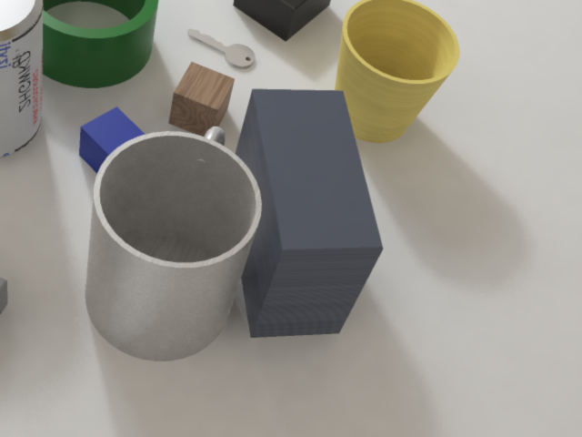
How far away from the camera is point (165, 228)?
0.605 m

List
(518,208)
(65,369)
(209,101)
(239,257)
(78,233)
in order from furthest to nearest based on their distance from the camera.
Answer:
(518,208)
(209,101)
(78,233)
(65,369)
(239,257)

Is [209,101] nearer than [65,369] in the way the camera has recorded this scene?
No

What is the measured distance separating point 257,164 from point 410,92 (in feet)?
0.445

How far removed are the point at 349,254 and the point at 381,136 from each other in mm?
186

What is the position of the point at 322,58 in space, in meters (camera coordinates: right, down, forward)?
(0.024, -0.120, 0.738)

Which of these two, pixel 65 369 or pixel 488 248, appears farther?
pixel 488 248

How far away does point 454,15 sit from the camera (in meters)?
0.799

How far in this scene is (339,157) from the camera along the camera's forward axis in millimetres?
557

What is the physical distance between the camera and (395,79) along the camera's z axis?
0.632m

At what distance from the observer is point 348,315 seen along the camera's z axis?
0.613m

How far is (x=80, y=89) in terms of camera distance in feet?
2.203

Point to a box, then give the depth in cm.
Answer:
[306, 213], 52.9 cm

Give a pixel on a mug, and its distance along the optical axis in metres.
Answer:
(173, 222), 0.600 metres

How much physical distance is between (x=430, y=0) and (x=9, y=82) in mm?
375

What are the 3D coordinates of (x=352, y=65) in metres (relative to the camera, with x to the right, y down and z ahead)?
(0.040, -0.100, 0.646)

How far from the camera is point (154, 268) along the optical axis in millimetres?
488

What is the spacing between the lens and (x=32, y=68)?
58.1cm

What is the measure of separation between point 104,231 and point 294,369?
155 mm
